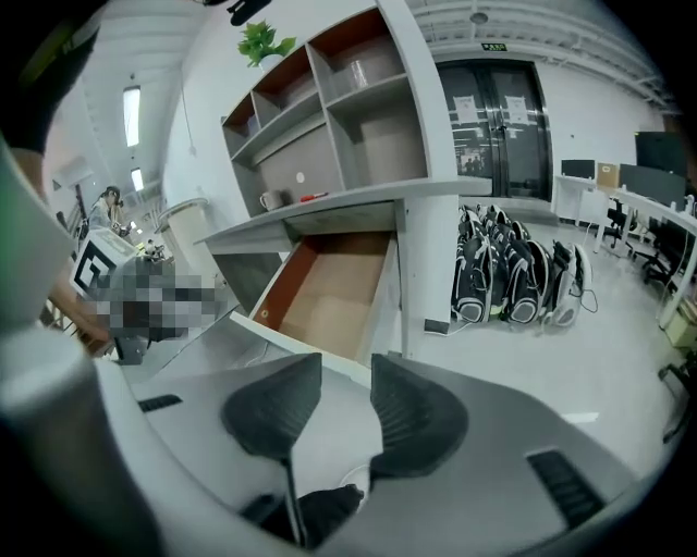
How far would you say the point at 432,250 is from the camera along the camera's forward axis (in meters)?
0.554

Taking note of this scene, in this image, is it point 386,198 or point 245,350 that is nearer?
point 386,198

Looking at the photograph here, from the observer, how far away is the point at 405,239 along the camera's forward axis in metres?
0.191

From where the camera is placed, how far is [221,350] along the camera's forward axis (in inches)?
30.01

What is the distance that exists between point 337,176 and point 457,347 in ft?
3.035

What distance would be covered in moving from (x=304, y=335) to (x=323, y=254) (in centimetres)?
16.3

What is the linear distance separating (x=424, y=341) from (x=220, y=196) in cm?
180.0

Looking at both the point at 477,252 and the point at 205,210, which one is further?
the point at 205,210

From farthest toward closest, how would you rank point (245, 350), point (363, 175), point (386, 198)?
point (245, 350) > point (363, 175) > point (386, 198)

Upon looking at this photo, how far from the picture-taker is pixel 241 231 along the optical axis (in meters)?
0.368

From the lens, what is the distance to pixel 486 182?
0.302 feet

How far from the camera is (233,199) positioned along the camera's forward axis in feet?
3.359

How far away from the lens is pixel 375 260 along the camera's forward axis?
0.886ft

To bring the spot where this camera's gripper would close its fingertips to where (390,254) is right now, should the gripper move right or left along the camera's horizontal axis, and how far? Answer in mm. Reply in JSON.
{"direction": "right", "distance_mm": 59}

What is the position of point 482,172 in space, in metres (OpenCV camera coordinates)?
(2.174, -1.671, 1.952)

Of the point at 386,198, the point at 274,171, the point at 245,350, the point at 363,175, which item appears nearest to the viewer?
the point at 386,198

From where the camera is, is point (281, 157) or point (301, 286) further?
point (281, 157)

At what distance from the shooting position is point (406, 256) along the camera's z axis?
204mm

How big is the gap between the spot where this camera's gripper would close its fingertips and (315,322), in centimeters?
14.8

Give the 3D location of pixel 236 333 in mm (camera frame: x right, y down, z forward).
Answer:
(-662, 344, 838)

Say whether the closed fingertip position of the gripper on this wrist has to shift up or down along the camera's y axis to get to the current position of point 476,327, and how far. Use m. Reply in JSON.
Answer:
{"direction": "down", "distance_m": 0.216}

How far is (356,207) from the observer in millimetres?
204

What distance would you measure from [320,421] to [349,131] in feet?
3.565

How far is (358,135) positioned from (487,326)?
102.8cm

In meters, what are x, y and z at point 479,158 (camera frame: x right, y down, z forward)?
(2.083, -1.865, 1.857)

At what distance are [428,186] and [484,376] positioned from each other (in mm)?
816

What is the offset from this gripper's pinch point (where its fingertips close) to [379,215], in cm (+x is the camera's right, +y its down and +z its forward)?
(4.7, -13.0, 9.7)
